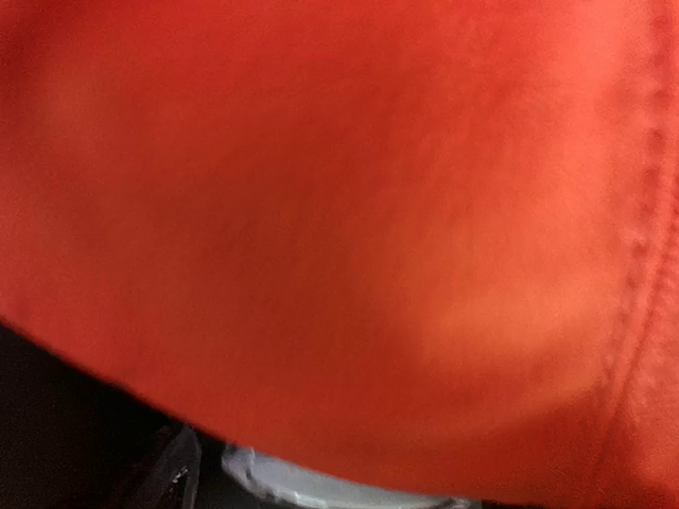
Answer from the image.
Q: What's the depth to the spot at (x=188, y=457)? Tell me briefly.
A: The range from the camera to the spot at (x=188, y=457) is 85 mm.
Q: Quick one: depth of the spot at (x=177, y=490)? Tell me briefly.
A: The distance from the camera to the spot at (x=177, y=490) is 79 mm.
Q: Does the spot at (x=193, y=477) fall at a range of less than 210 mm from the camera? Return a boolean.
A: True
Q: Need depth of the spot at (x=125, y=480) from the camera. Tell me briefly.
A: The spot at (x=125, y=480) is at a depth of 58 mm.
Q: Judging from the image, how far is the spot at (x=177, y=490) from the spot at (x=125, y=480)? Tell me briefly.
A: Taking depth into account, the spot at (x=177, y=490) and the spot at (x=125, y=480) are 26 mm apart.
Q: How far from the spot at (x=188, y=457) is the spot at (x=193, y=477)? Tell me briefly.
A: Going straight from the spot at (x=193, y=477) to the spot at (x=188, y=457) covers 8 mm.
